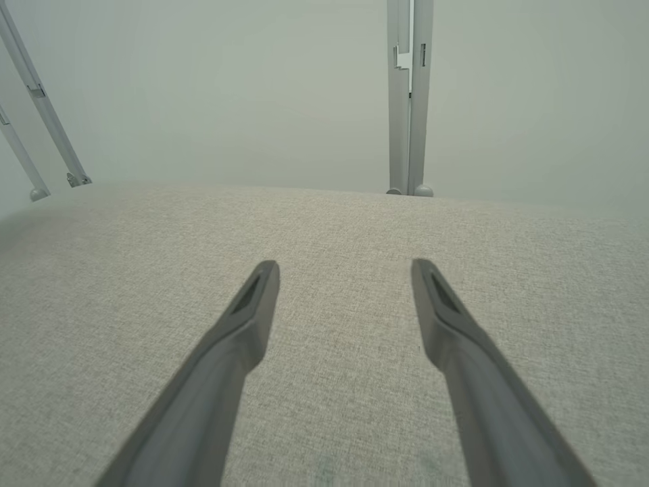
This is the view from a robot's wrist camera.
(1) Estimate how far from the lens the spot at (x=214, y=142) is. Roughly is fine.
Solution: About 33 inches.
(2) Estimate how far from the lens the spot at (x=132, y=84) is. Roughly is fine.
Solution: About 33 inches.
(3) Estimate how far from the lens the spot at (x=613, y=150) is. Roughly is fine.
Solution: About 21 inches.
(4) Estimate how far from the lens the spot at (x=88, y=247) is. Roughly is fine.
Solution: About 14 inches.
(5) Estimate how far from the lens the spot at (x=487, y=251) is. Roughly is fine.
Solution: About 11 inches.
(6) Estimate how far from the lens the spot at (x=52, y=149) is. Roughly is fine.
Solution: About 41 inches.
